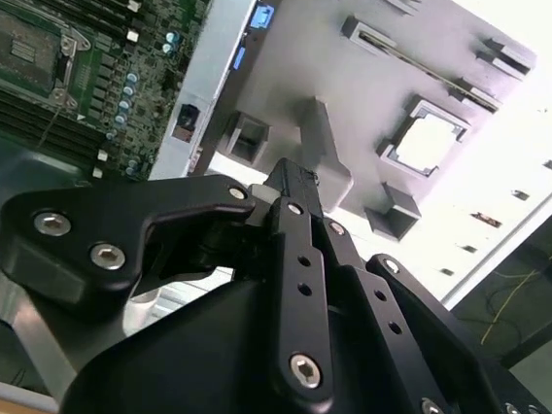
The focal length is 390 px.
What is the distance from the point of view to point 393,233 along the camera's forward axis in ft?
1.287

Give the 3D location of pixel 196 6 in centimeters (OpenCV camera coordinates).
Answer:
(-6.2, -15.8, 29.6)

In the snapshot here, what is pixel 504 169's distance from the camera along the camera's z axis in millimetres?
391

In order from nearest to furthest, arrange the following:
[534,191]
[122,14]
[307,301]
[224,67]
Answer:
1. [307,301]
2. [224,67]
3. [122,14]
4. [534,191]

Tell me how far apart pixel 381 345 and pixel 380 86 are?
304 millimetres

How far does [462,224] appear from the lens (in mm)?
429

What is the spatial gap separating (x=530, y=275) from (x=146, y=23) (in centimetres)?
168.0

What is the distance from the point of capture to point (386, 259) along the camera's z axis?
0.392 ft

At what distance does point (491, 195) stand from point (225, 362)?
417mm

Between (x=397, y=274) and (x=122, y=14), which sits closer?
(x=397, y=274)

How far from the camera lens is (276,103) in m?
0.350

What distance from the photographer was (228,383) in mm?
63

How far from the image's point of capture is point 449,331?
0.319 feet

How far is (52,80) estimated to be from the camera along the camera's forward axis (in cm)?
32.3

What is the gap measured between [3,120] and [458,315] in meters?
1.746

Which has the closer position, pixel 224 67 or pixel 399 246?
pixel 224 67

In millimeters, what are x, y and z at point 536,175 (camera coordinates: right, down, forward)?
(265, -32, 394)

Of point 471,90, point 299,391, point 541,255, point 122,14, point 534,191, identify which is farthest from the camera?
point 541,255

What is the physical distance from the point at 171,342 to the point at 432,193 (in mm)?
389

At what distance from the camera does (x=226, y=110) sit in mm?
346

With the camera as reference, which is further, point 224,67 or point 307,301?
point 224,67

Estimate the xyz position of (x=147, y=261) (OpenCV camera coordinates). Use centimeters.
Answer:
(-3.2, 1.3, 9.3)

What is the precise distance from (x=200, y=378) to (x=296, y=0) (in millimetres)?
311
